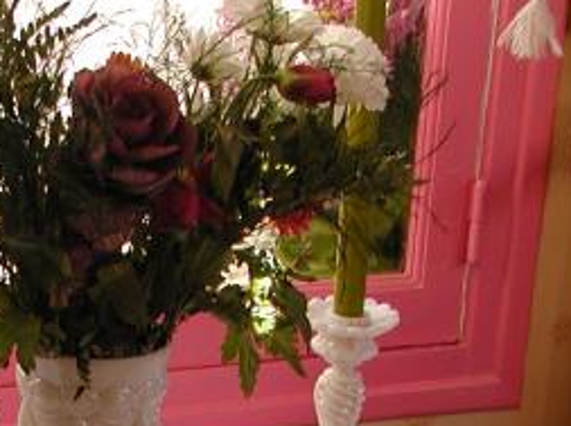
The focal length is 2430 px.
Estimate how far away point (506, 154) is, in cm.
232.8
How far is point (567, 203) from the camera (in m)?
2.38
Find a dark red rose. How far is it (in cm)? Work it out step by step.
Pixel: (129, 127)
Opposite edges: (98, 71), (161, 188)
Size in the image = √((161 − 98)² + (188 − 71)²) = 133 px
Real size ≈ 8.4 cm
Depth = focal length × real size / size in the image = 2430 × 8.4 / 133 = 153.5 cm
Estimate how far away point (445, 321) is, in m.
2.37
